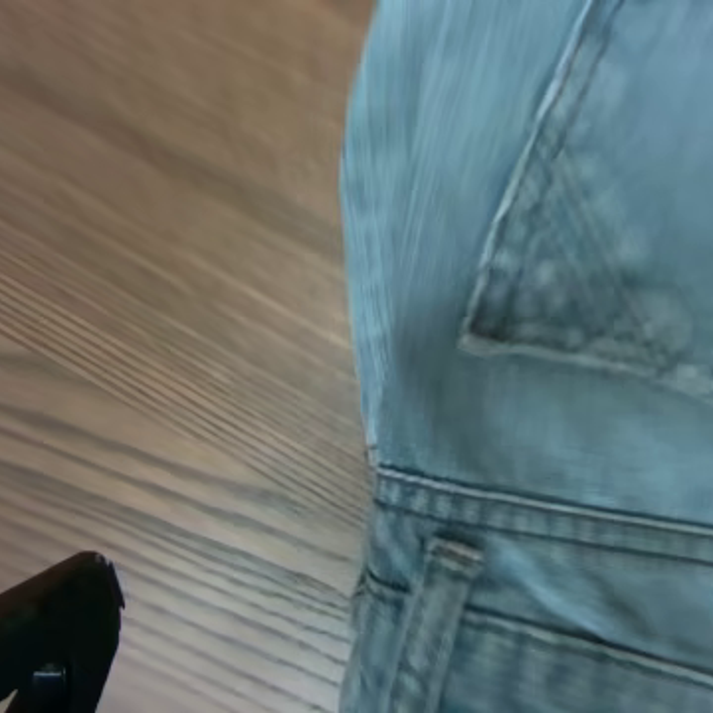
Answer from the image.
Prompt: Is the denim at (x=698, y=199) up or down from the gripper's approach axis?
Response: up

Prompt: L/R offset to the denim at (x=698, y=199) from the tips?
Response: 88 mm right

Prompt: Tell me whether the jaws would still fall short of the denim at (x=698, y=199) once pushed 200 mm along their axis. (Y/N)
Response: N

